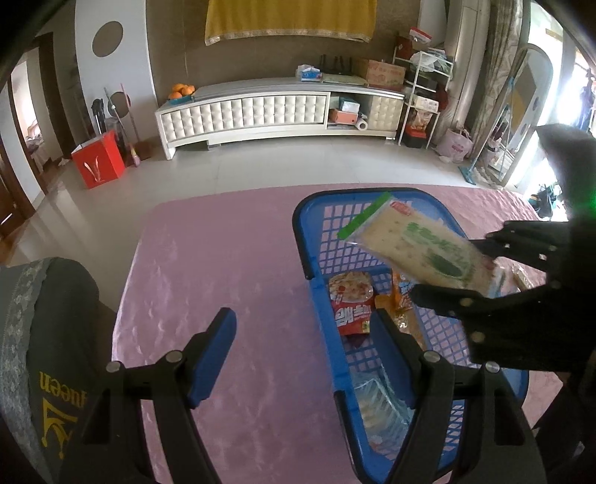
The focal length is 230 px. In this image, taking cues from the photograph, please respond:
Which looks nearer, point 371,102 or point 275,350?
point 275,350

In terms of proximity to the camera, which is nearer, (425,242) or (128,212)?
(425,242)

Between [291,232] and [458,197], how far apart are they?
0.42 metres

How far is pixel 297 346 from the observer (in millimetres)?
245

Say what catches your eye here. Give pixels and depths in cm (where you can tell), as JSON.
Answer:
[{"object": "clear wrapper", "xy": [376, 406]}, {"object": "blue basket", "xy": [317, 298], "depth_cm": 15.4}, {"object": "pink desk", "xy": [224, 260], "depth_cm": 31.3}, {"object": "red snack bag", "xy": [352, 301], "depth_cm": 26.6}]

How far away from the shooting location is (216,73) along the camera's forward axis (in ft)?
3.89

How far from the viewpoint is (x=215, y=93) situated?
107.4 centimetres

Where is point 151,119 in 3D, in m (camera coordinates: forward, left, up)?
(1.268, 1.155, 1.006)

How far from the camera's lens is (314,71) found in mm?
1116

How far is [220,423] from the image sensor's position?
180 mm

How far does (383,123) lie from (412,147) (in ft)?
1.05

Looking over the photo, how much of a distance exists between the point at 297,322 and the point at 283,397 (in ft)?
0.30

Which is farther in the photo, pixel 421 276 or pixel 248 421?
pixel 248 421

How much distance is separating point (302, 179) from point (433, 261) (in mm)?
1119

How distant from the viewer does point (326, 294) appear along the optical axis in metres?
0.16

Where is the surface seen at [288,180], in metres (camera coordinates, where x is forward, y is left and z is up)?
(1.173, 0.065, 0.364)

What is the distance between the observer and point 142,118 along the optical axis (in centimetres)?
121.8

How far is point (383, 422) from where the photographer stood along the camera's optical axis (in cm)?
14.3
